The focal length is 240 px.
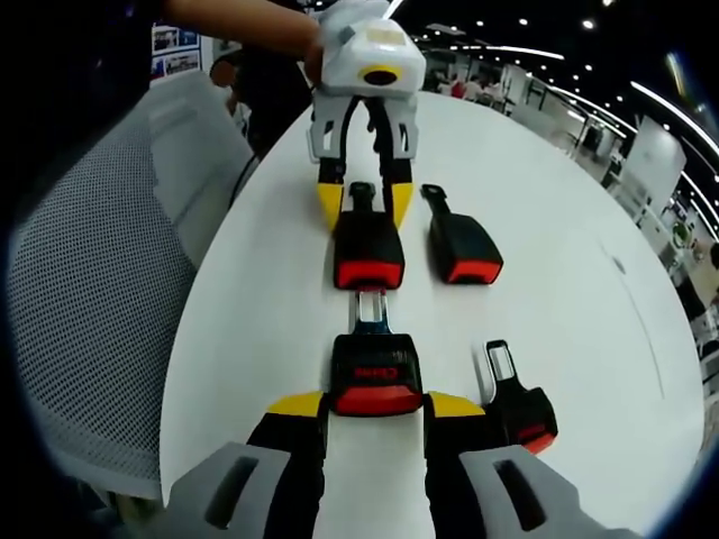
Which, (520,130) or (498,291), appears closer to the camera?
(498,291)

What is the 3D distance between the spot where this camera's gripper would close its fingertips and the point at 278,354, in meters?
0.069

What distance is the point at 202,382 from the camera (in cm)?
12.7

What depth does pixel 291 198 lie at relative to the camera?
0.849 ft

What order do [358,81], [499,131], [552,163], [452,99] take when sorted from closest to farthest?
1. [358,81]
2. [552,163]
3. [499,131]
4. [452,99]

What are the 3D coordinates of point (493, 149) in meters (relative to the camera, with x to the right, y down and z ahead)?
(0.310, -0.316, 0.462)

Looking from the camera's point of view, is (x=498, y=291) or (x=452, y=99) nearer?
(x=498, y=291)

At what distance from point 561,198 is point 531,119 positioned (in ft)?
4.269

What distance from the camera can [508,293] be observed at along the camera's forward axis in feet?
0.633

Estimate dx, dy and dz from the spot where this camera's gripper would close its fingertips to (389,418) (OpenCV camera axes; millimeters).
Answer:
(10, 24, 2)

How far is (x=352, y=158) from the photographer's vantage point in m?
0.334

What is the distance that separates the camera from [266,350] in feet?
0.488

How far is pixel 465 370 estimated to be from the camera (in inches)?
5.85

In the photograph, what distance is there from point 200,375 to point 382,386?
129mm

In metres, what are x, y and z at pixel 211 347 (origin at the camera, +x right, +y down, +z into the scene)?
(-0.115, 0.051, 0.144)

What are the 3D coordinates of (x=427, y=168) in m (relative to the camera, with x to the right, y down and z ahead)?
(0.093, -0.169, 0.331)

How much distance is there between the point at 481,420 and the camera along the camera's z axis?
0.234 ft

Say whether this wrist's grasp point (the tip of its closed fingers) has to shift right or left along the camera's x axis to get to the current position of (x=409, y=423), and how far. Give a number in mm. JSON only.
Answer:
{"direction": "right", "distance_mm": 22}

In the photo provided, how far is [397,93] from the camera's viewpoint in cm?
15.7

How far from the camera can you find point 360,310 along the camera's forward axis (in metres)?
0.169

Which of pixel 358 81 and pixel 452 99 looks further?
pixel 452 99

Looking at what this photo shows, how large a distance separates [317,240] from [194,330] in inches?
5.34

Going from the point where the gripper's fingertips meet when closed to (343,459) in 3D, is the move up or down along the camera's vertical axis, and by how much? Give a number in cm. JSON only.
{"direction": "down", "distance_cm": 4.4}

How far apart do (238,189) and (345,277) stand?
232 millimetres

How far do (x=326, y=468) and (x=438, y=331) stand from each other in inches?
4.79

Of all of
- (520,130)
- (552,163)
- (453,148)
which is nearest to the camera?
(453,148)

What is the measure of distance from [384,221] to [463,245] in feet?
0.224
